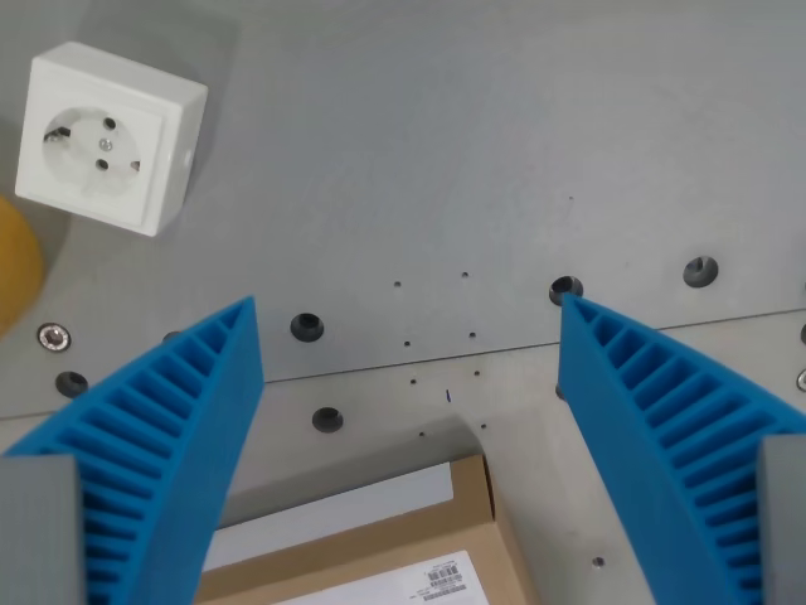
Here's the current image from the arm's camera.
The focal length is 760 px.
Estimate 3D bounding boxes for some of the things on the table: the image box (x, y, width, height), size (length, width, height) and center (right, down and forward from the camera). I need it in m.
- white power socket: [15, 43, 193, 193], [0.064, 0.062, 0.050], [-0.126, -0.074, 0.343] m

